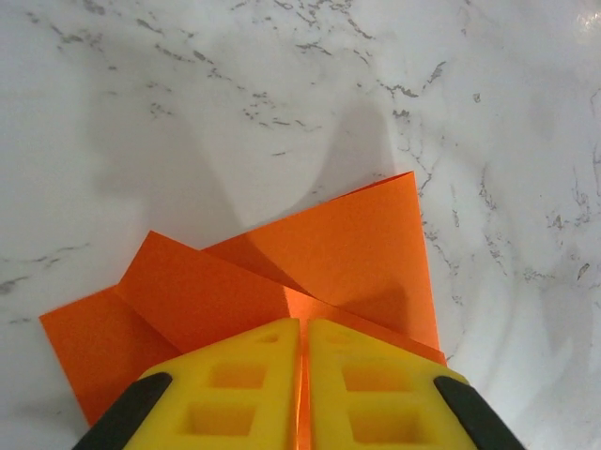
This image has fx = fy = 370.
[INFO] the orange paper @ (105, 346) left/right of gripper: left
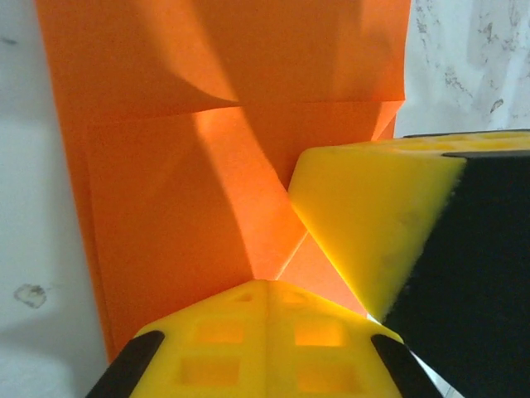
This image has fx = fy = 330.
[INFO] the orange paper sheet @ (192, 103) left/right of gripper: left
